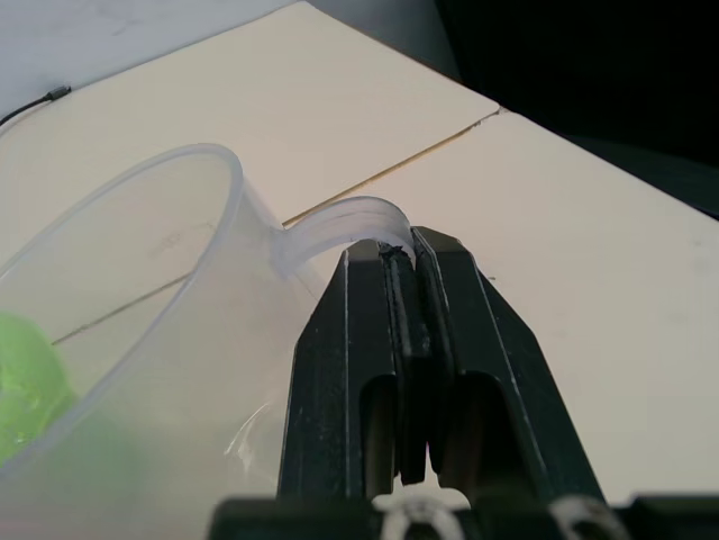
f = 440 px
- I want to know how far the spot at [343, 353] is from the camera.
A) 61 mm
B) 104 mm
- A) 61 mm
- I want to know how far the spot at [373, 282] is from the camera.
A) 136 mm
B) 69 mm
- B) 69 mm
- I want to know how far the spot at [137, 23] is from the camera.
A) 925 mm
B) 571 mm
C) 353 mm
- B) 571 mm
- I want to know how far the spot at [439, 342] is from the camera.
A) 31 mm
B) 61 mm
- B) 61 mm
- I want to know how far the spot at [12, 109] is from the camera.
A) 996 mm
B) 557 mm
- B) 557 mm
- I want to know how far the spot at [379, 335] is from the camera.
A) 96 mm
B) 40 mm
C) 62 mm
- C) 62 mm
